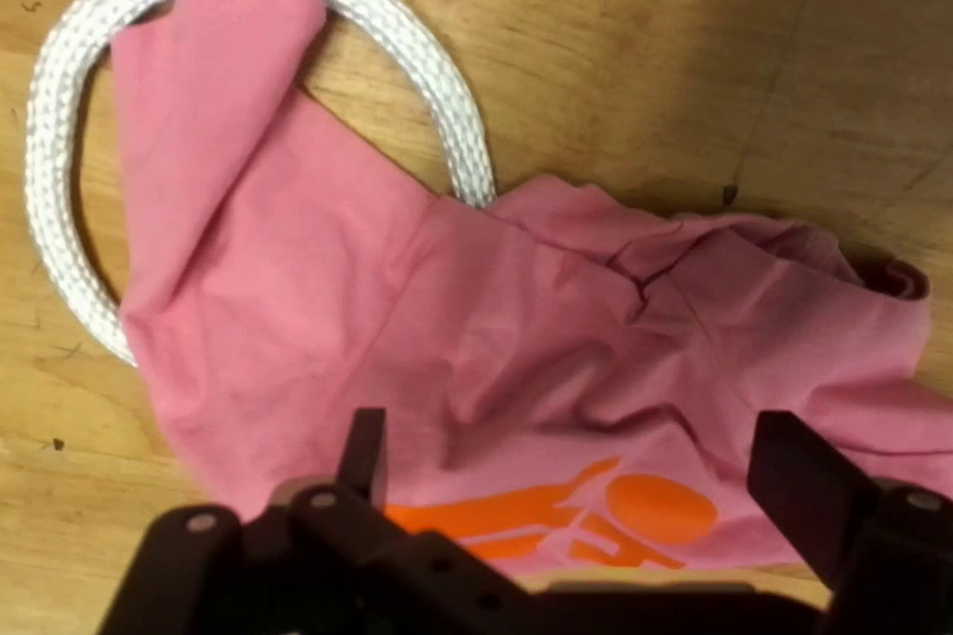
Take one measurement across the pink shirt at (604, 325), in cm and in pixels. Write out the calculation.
True span ~ 27.2 cm
Edge pixels: (128, 229), (939, 393)
Span in the image = sqrt((939 - 128)**2 + (393 - 229)**2) = 827 px
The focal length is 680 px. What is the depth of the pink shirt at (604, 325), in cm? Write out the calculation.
Depth = focal length * true span / span in the image = 680 * 27.2 / 827 = 22.4 cm
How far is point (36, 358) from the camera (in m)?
0.263
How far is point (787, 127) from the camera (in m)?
0.205
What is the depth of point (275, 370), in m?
0.237
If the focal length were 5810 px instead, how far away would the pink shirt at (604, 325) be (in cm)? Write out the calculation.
Depth = focal length * true span / span in the image = 5810 * 27.2 / 827 = 191.1 cm
